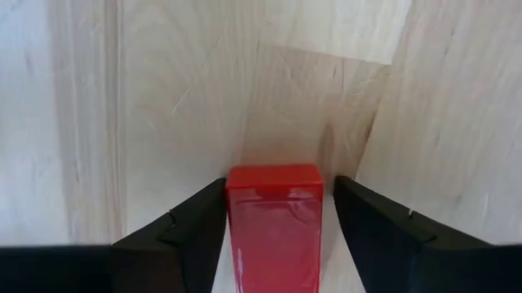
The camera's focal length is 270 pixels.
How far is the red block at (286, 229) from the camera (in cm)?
9.6
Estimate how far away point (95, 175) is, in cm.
10.3
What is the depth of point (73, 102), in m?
0.092
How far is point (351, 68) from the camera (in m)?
0.087
